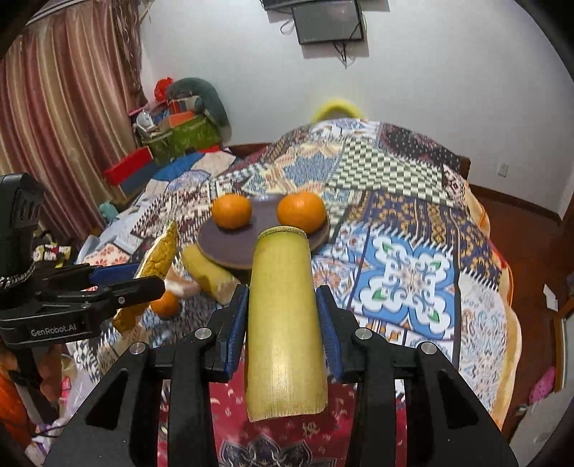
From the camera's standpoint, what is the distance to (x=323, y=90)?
116.7 cm

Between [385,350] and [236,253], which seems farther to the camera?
[236,253]

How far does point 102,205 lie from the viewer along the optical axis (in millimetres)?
1334

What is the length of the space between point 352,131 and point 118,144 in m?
1.756

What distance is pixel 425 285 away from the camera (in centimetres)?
22.2

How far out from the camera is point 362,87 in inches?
41.51

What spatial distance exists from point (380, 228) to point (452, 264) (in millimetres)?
117

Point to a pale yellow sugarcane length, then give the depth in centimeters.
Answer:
(283, 323), 9.1 centimeters

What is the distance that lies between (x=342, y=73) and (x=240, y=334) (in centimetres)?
145.8

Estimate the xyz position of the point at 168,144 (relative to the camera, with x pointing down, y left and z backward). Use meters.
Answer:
(-0.695, 0.828, -1.401)

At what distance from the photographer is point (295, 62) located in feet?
3.559

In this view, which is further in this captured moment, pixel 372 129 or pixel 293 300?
pixel 372 129

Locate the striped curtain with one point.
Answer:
(57, 125)

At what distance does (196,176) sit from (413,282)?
979 millimetres

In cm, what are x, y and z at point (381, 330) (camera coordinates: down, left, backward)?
(8.8, -9.7, -18.5)

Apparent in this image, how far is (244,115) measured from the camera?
1.505 m

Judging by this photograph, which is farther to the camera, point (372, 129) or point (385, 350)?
point (372, 129)

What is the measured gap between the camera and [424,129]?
1048mm

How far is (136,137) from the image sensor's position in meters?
1.477
